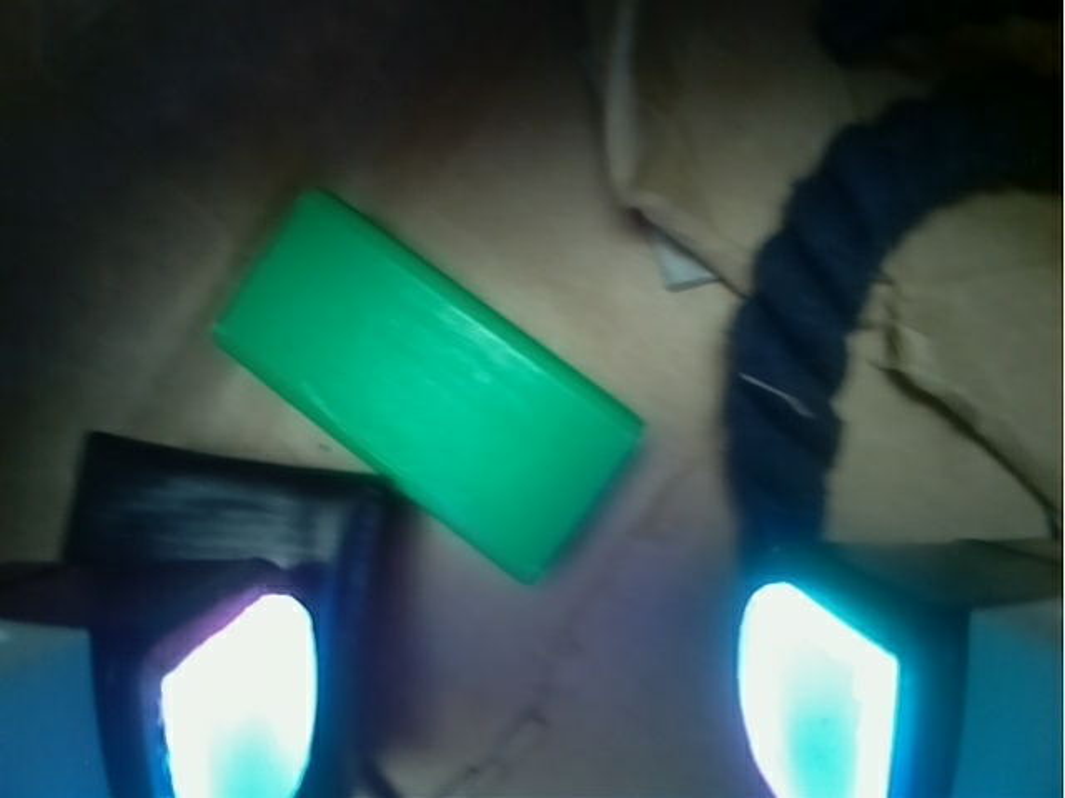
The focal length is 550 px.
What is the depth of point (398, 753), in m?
0.09
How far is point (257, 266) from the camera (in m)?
0.08
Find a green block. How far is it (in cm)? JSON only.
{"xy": [490, 431], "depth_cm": 7.8}
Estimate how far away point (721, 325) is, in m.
0.09
